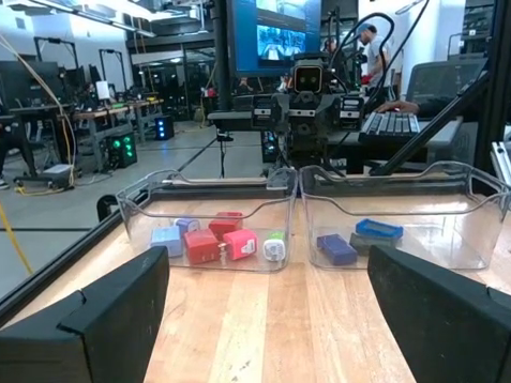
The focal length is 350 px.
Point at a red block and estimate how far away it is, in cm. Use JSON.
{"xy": [203, 247], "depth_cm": 48.8}
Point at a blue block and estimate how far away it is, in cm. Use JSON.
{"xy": [169, 234], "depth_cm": 48.2}
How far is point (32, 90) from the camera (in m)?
4.272
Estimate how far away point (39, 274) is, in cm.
48.0
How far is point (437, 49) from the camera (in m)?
4.198
